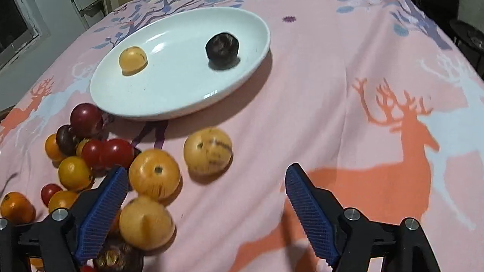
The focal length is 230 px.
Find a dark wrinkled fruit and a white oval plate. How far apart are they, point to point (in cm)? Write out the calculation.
Dark wrinkled fruit: pixel (221, 48), depth ≈ 28.0 cm
White oval plate: pixel (177, 84), depth ≈ 29.4 cm
Gap in the image plane ≈ 7.0 cm
Depth gap = 29.4 − 28.0 = 1.4 cm
Total distance = √(gap in the image plane² + depth gap²) = √(7.0² + 1.4²) = 7.1 cm
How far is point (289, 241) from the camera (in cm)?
13.3
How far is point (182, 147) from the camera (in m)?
0.225
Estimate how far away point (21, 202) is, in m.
0.180
